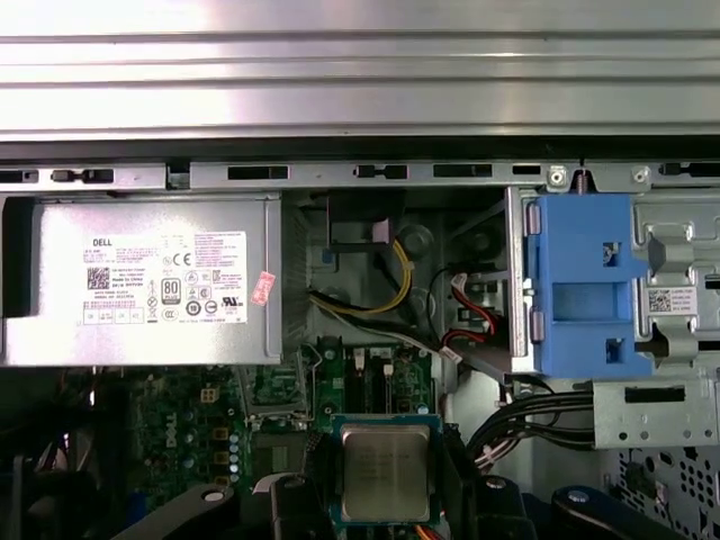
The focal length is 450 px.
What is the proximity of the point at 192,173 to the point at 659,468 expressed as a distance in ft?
1.155

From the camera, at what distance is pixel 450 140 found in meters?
0.192

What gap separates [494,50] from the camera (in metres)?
0.184

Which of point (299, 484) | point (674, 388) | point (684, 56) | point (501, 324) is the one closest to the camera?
point (299, 484)

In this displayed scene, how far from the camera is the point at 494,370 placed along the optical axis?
228 mm

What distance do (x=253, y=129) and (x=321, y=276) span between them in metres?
0.182

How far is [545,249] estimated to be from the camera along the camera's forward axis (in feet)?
0.653

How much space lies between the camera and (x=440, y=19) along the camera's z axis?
0.595 ft

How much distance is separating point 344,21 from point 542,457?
0.347m

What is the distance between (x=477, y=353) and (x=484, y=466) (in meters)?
0.080

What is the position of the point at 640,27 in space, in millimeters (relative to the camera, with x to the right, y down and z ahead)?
(117, -103, 183)

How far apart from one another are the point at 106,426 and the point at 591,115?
317 mm

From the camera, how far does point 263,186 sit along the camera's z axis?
0.654 ft

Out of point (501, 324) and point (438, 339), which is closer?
point (501, 324)

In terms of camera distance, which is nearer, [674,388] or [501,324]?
[674,388]

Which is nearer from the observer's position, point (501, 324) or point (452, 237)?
point (501, 324)

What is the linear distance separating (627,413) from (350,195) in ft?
0.532

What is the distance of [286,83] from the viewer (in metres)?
0.187

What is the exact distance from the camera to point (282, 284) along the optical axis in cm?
21.1

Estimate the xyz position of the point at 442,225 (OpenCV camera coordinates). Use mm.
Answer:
(66, -40, 359)

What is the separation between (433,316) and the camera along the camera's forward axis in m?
0.357

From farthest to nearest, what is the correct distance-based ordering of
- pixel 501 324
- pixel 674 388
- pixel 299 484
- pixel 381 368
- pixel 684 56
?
pixel 381 368
pixel 501 324
pixel 674 388
pixel 684 56
pixel 299 484

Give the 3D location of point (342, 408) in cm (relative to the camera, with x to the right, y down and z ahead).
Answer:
(-1.4, 10.3, 34.4)
